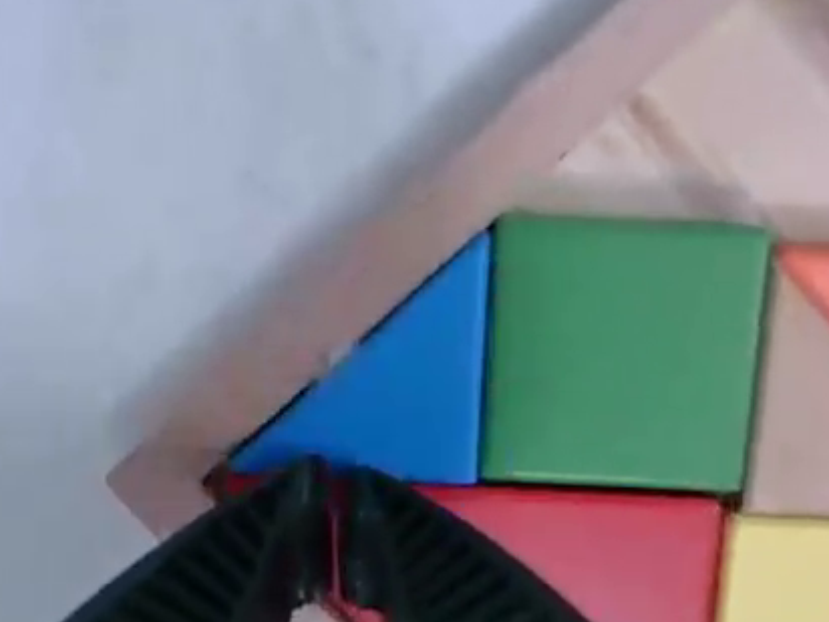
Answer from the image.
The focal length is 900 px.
**What is the distance between the camera and the blue triangle at (399, 407)?
[A] 5.9 cm
[B] 11.8 cm
[C] 23.6 cm**
[B] 11.8 cm

**What is the distance between the camera and the green square at (622, 377)?
[A] 6.6 cm
[B] 3.7 cm
[C] 20.5 cm
[D] 11.6 cm**
[D] 11.6 cm

**To grasp the green square at (622, 377), what opening width is needed?
[A] 4.9 cm
[B] 3.3 cm**
[B] 3.3 cm

